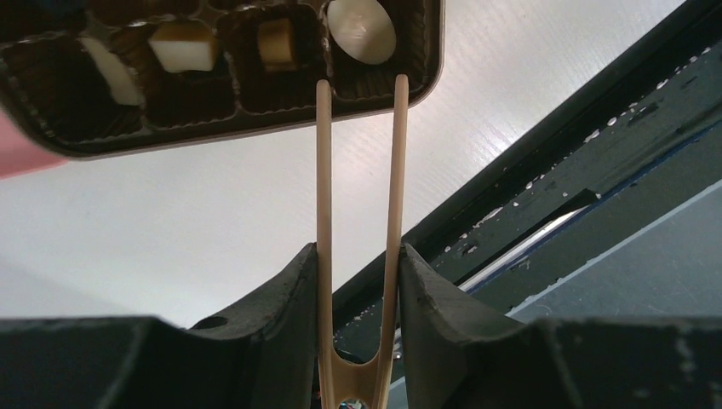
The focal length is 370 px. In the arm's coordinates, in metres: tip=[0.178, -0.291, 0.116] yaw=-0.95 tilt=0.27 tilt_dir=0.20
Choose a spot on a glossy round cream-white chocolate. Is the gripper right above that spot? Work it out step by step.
Glossy round cream-white chocolate: pixel (361, 28)
Going straight down, the gripper lands at: (341, 136)
Offset right in the picture ≈ 0.010 m
Offset up in the picture ≈ 0.068 m
Picture right, in the arm's axes = (cos(yaw), sin(yaw)) = (cos(-0.95), sin(-0.95)) = (0.582, -0.813)
Picture up, in the arm's axes = (-sin(yaw), cos(yaw)) = (0.813, 0.582)
Move = offset right × picture right + offset up × picture up = 0.010 × (0.582, -0.813) + 0.068 × (0.813, 0.582) = (0.061, 0.031) m
Target = tip + move = (0.178, -0.291) + (0.061, 0.031) = (0.239, -0.260) m
Distance to move = √(0.061² + 0.031²) = 0.068 m
Lined up (within 0.02 m)? 0.068 ≥ 0.02, so no
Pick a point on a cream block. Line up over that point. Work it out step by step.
Cream block: pixel (180, 46)
Going straight down, the gripper lands at: (341, 136)
Offset right in the picture ≈ -0.072 m
Offset up in the picture ≈ 0.064 m
Picture right, in the arm's axes = (cos(yaw), sin(yaw)) = (cos(-0.95), sin(-0.95)) = (0.582, -0.813)
Picture up, in the arm's axes = (-sin(yaw), cos(yaw)) = (0.813, 0.582)
Move = offset right × picture right + offset up × picture up = -0.072 × (0.582, -0.813) + 0.064 × (0.813, 0.582) = (0.010, 0.096) m
Target = tip + move = (0.178, -0.291) + (0.010, 0.096) = (0.188, -0.195) m
Distance to move = √(0.010² + 0.096²) = 0.097 m
Already lined up (within 0.02 m)? 0.097 ≥ 0.02, so no
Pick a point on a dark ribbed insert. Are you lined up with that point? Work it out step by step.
Dark ribbed insert: pixel (196, 98)
Going straight down, the gripper lands at: (341, 136)
Offset right in the picture ≈ -0.071 m
Offset up in the picture ≈ 0.041 m
Picture right, in the arm's axes = (cos(yaw), sin(yaw)) = (cos(-0.95), sin(-0.95)) = (0.582, -0.813)
Picture up, in the arm's axes = (-sin(yaw), cos(yaw)) = (0.813, 0.582)
Move = offset right × picture right + offset up × picture up = -0.071 × (0.582, -0.813) + 0.041 × (0.813, 0.582) = (-0.008, 0.082) m
Target = tip + move = (0.178, -0.291) + (-0.008, 0.082) = (0.170, -0.209) m
Distance to move = √((-0.008)² + 0.082²) = 0.082 m
Lined up (within 0.02 m)? 0.082 ≥ 0.02, so no
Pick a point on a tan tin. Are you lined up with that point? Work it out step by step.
Tan tin: pixel (254, 129)
Going straight down, the gripper lands at: (341, 136)
Offset right in the picture ≈ -0.042 m
Offset up in the picture ≈ 0.032 m
Picture right, in the arm's axes = (cos(yaw), sin(yaw)) = (cos(-0.95), sin(-0.95)) = (0.582, -0.813)
Picture up, in the arm's axes = (-sin(yaw), cos(yaw)) = (0.813, 0.582)
Move = offset right × picture right + offset up × picture up = -0.042 × (0.582, -0.813) + 0.032 × (0.813, 0.582) = (0.002, 0.053) m
Target = tip + move = (0.178, -0.291) + (0.002, 0.053) = (0.180, -0.238) m
Distance to move = √(0.002² + 0.053²) = 0.053 m
Lined up (within 0.02 m)? 0.053 ≥ 0.02, so no
